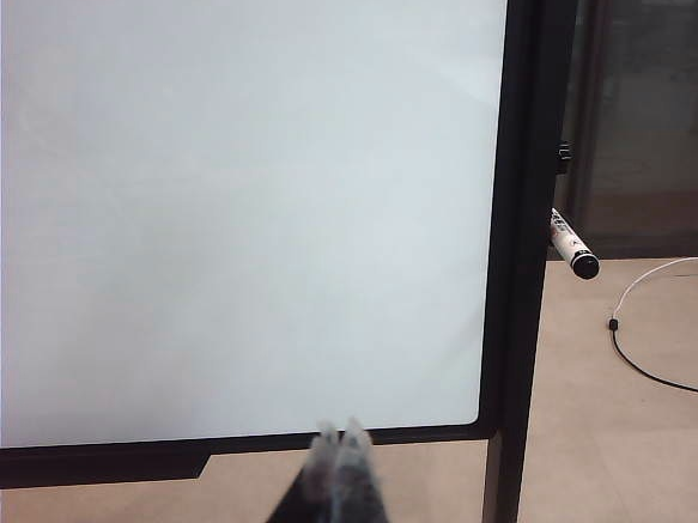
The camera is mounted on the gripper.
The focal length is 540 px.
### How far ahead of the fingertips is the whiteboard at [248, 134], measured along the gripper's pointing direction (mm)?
273 millimeters

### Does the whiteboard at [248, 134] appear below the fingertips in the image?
no

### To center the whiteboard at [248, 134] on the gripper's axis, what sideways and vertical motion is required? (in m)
0.089 meters left, 0.049 meters down

